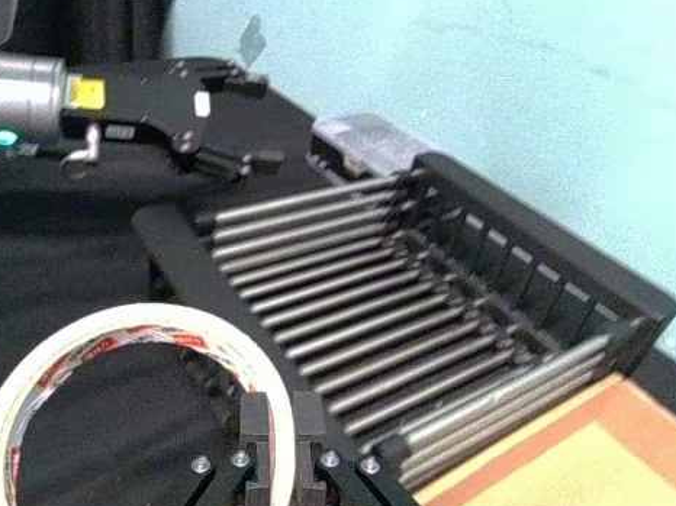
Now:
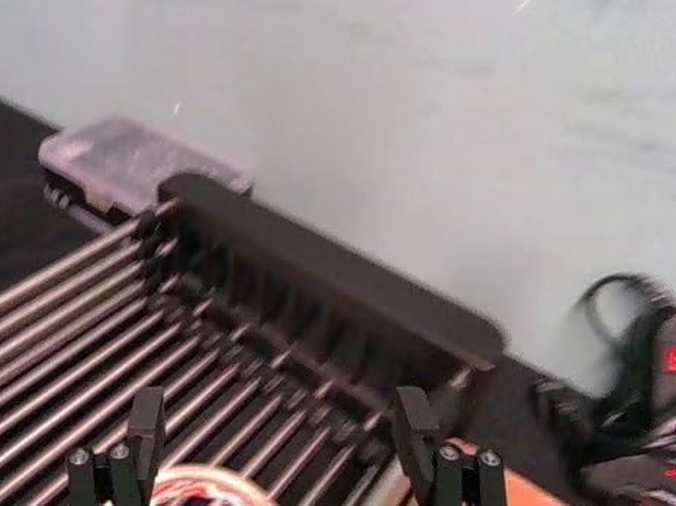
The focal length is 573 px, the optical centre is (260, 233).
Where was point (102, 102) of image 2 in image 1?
[359, 101]
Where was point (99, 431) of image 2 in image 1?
[343, 306]
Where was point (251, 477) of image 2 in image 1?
[449, 362]
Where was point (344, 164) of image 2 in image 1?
[561, 176]
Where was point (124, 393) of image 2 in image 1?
[363, 288]
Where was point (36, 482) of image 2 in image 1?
[302, 320]
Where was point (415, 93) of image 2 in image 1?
[640, 126]
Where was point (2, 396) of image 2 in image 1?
[282, 266]
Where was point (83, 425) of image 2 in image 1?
[335, 297]
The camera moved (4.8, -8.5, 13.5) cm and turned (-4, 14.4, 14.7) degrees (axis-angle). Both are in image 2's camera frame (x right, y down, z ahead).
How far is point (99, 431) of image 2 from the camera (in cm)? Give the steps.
Same point in image 1: (343, 306)
Lens distortion: small
With the camera's turn undone = (343, 306) rotated by (4, -14.4, -14.7) degrees = (210, 261)
Disparity in y = 261 - 431 = -170 px
Pixels from centre = 261 - 233 = 28 px
Depth = (focal length * move down - pixels from centre * move ahead) / disparity = (573 * (-8.5) - 28 * 13.5) / (-170) = (-4870.5 - 378) / (-170) = -5248.5 / (-170) = 30.9 cm
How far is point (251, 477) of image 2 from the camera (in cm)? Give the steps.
Same point in image 1: (449, 362)
Lens distortion: small
With the camera's turn undone = (449, 362) rotated by (4, -14.4, -14.7) degrees = (318, 284)
Disparity in y = 284 - 477 = -193 px
Pixels from centre = 284 - 233 = 51 px
Depth = (focal length * move down - pixels from centre * move ahead) / disparity = (573 * (-8.5) - 51 * 13.5) / (-193) = (-4870.5 - 688.5) / (-193) = -5559 / (-193) = 28.8 cm
